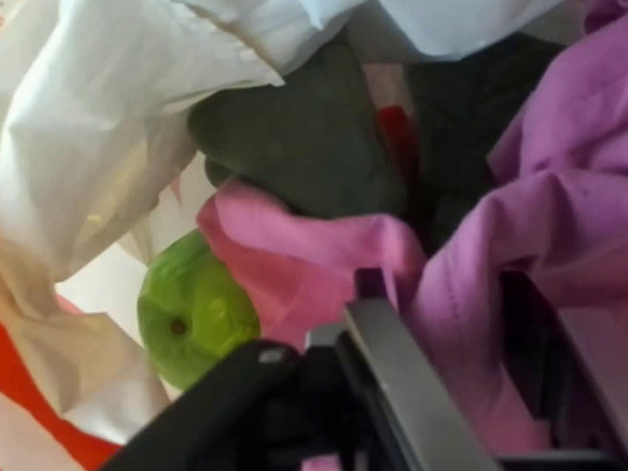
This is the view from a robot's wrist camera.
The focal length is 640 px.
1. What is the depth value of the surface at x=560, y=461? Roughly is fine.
94mm
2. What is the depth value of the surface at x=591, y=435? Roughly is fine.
106mm
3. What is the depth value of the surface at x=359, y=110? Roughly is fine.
182mm
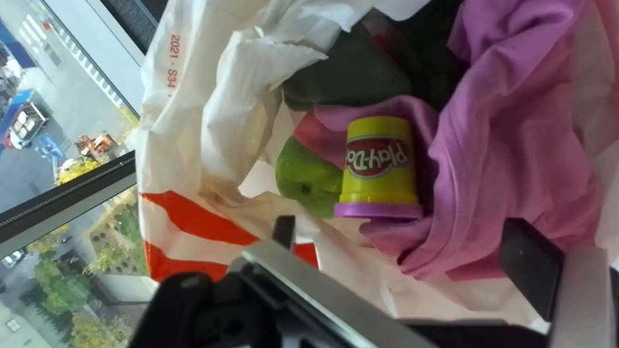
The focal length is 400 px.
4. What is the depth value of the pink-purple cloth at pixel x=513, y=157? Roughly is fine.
223mm
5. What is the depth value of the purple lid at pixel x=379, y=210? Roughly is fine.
228mm
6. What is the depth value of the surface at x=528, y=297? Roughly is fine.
141mm
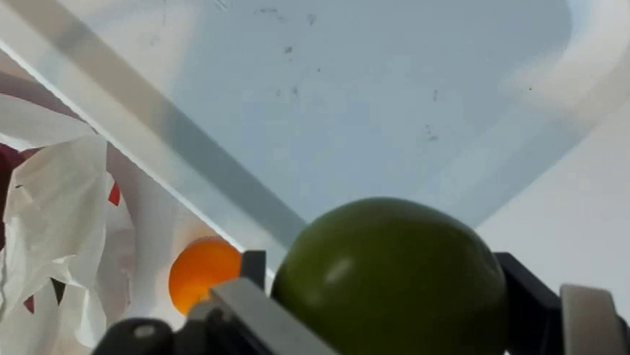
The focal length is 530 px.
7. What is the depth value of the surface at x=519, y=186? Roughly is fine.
322mm
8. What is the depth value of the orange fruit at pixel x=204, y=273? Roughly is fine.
457mm
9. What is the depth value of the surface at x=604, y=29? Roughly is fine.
291mm
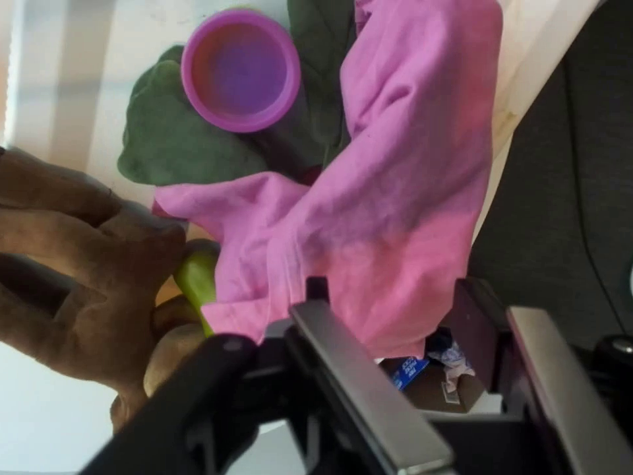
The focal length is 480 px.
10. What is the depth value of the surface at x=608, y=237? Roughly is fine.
1436mm
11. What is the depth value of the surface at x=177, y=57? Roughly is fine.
237mm
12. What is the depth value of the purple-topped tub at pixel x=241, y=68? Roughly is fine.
212mm
